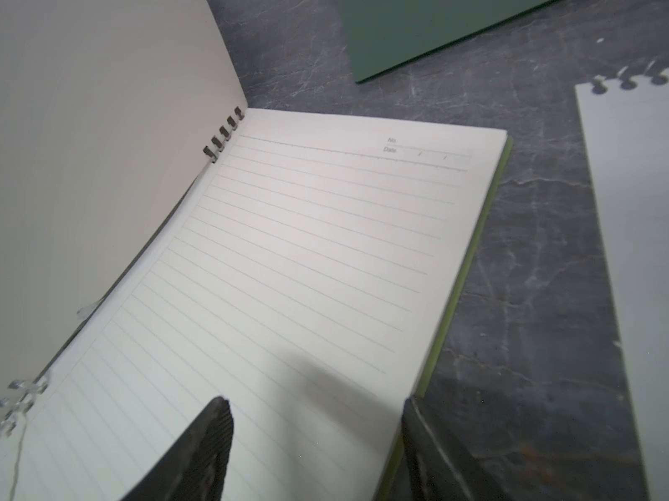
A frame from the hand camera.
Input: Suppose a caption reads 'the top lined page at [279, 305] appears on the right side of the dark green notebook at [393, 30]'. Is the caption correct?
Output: no
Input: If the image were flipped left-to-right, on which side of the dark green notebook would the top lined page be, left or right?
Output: right
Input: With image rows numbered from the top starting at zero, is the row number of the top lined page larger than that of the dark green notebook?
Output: yes
